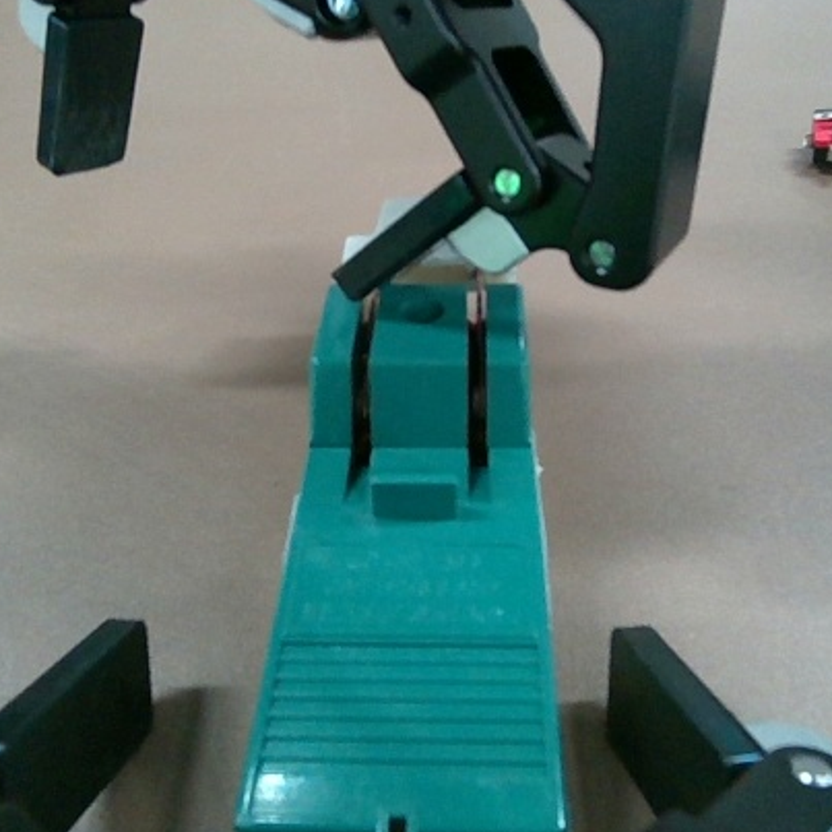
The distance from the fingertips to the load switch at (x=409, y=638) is 5 cm.
